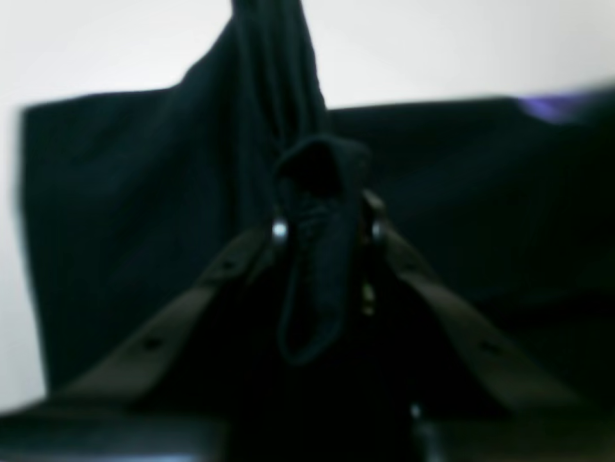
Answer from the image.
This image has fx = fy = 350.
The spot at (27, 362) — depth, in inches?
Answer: 7.3 in.
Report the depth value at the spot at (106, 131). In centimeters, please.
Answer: 20.3 cm.
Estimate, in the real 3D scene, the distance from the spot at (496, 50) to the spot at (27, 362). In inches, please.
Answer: 14.4 in.
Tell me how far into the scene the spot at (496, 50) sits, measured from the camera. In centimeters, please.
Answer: 26.2 cm.
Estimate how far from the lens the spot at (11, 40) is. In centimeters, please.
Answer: 22.3 cm.
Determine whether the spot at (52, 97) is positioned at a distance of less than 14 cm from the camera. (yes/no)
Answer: No.
